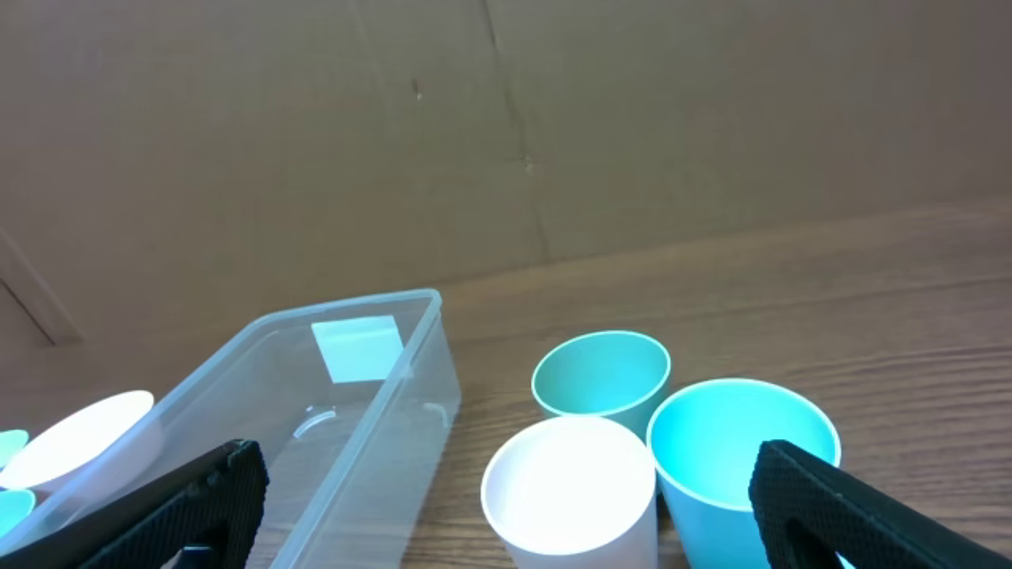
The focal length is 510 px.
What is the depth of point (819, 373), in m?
0.357
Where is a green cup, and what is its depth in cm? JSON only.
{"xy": [603, 376], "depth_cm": 32.7}
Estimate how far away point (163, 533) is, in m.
0.069
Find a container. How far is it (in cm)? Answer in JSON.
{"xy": [332, 386], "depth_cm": 46.8}
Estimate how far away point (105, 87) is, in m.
0.642
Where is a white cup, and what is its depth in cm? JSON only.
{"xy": [571, 476], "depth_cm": 23.6}
